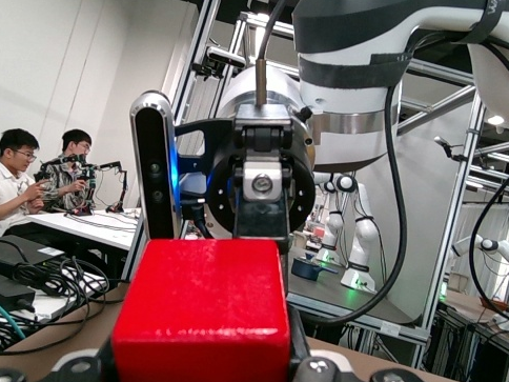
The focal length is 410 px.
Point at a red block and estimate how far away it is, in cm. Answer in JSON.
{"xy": [201, 339], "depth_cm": 10.7}
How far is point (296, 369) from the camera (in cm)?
11.6
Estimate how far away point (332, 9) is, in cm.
34.1
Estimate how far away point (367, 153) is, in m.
0.389
